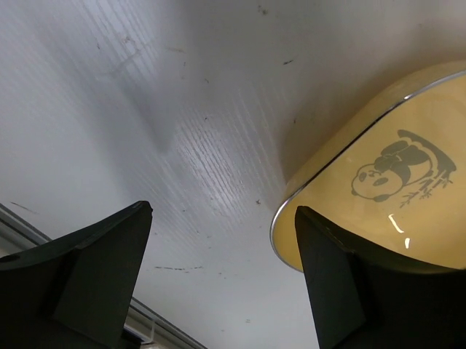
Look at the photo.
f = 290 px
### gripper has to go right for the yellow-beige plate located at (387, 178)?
Yep

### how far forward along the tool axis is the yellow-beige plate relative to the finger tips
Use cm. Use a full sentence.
The gripper's remaining advance to be level with the yellow-beige plate is 2.4 centimeters.

